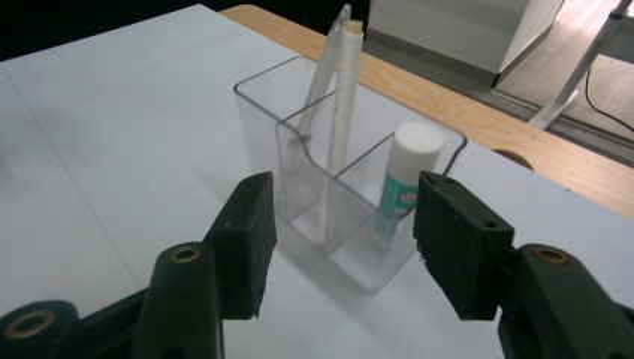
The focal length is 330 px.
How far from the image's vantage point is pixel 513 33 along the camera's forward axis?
1349mm

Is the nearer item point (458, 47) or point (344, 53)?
point (344, 53)

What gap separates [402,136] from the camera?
6.68 inches

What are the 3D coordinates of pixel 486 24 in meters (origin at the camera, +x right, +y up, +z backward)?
(0.738, 0.667, -1.397)

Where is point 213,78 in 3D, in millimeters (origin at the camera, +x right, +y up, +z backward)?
(-127, 123, -398)

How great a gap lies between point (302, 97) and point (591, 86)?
6.202ft

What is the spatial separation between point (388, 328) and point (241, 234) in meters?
0.163

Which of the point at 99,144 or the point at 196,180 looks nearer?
the point at 196,180

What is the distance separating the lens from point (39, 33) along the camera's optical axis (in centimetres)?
73.7

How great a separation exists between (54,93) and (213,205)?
27.5 cm

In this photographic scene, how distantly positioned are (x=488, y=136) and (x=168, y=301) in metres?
0.371

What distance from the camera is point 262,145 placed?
0.210 metres

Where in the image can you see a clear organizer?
(352, 259)

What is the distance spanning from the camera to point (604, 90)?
4.962ft

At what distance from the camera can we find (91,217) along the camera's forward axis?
10.18 inches

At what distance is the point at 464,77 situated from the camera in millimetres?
1585

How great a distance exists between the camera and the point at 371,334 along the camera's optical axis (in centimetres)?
19.8

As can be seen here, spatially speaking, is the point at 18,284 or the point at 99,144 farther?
the point at 99,144
